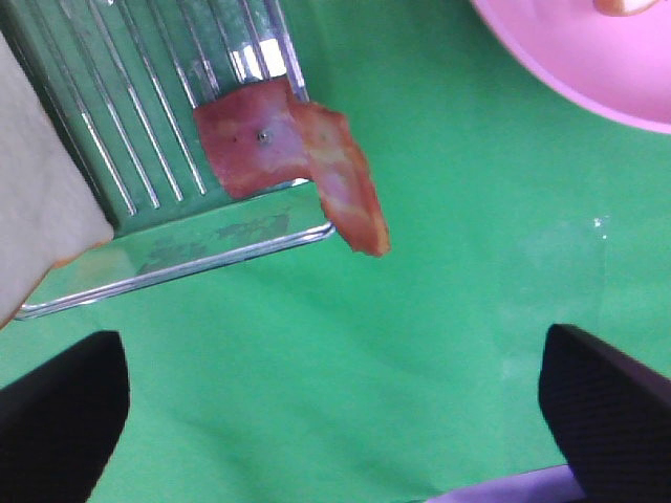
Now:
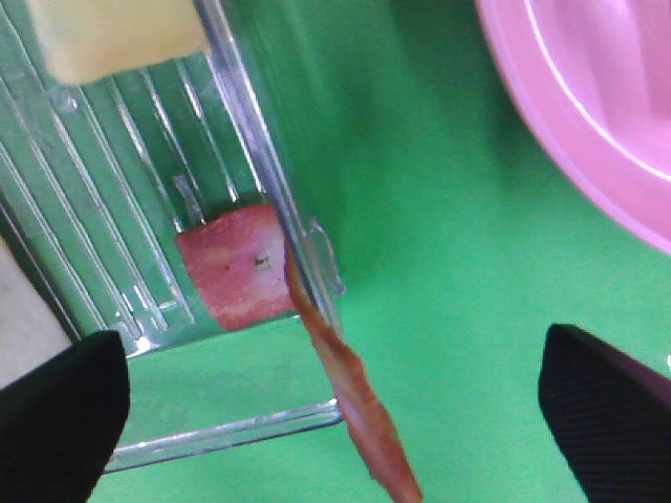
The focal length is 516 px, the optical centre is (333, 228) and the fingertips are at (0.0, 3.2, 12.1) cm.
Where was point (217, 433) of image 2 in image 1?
[232, 254]
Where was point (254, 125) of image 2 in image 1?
out of view
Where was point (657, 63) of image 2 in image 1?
out of view
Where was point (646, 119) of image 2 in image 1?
[566, 12]
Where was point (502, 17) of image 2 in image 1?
out of view
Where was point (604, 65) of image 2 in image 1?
out of view
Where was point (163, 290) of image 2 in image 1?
[179, 164]
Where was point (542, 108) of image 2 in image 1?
out of view
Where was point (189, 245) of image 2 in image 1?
[203, 118]
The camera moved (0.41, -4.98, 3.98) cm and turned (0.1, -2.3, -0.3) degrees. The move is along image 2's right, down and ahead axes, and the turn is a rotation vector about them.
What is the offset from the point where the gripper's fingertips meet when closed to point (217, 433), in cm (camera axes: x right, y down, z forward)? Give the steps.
In image 1: (232, 254)
Lens distortion: small
Without the rotation = (232, 254) rotated by (-0.1, 2.3, 0.3) degrees = (253, 254)
Shift in y = 254 - 433 = -179 px
Pixels from centre = 254 - 228 = 26 px
Depth = (focal length * move down - pixels from centre * move ahead) / shift = (516 * (-4.98) - 26 * 3.98) / (-179) = (-2569.68 - 103.48) / (-179) = -2673.16 / (-179) = 14.9 cm
Right of the camera = (x - centre x) * depth / focal length = (217 - 333) * 14.9 / 516 = -3.3 cm
Down from the camera = (y - centre y) * depth / focal length = (433 - 228) * 14.9 / 516 = 5.9 cm
From the fingertips = (right, down, depth) - fingertips = (-3.3, 5.9, 14.9) - (0.0, 3.2, 12.1) = (-3.3, 2.7, 2.8) cm
Between the fingers? no
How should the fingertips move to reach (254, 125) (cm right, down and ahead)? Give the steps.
In image 1: out of view, so can't triangulate
Depth by eye ~ 11.6 cm
Right of the camera = (x - centre x) * depth / focal length = (254 - 333) * 11.6 / 516 = -1.8 cm
Down from the camera = (y - centre y) * depth / focal length = (125 - 228) * 11.6 / 516 = -2.3 cm
From the fingertips = (right, down, depth) - fingertips = (-1.8, -2.3, 11.6) - (0.0, 3.2, 12.1) = (-1.8, -5.5, -0.5) cm
Between the fingers? no
